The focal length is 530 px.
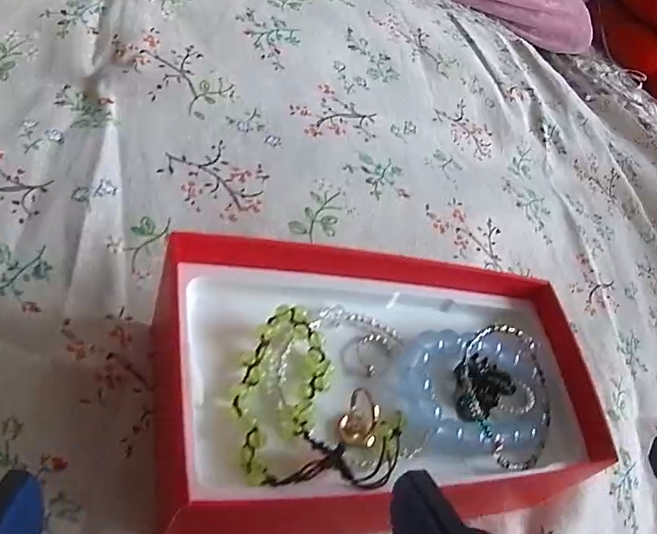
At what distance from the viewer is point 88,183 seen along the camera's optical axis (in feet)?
0.74

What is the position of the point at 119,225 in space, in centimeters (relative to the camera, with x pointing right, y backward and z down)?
(-9.4, -22.4, -2.0)

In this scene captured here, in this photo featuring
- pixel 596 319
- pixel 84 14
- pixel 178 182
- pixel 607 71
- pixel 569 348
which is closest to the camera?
pixel 569 348

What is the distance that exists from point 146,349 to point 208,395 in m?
0.05

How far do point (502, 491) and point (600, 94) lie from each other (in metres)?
0.62

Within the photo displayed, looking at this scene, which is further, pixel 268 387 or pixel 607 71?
pixel 607 71

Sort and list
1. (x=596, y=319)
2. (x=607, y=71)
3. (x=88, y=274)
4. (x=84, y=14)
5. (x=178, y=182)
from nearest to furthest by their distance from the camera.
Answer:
(x=88, y=274) → (x=178, y=182) → (x=84, y=14) → (x=596, y=319) → (x=607, y=71)

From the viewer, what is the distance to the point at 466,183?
0.35m

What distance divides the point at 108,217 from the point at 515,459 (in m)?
0.20

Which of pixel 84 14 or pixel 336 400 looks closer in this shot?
pixel 336 400

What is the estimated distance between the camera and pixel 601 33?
0.78m

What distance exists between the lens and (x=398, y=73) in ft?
1.25

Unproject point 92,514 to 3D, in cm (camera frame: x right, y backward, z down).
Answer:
(-7.6, -14.6, 8.2)

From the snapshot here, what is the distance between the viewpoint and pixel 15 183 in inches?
8.41

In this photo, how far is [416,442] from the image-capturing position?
0.18 metres

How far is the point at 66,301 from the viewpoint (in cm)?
19.2

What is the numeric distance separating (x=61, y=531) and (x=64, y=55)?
26.8 cm

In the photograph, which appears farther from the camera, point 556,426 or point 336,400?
point 556,426

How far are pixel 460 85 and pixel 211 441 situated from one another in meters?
0.36

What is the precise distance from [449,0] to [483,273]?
51.4 centimetres

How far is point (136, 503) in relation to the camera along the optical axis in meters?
0.16

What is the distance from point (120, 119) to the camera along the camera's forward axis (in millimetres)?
263

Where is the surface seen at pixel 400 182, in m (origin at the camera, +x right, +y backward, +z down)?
(0.045, -0.317, -0.052)
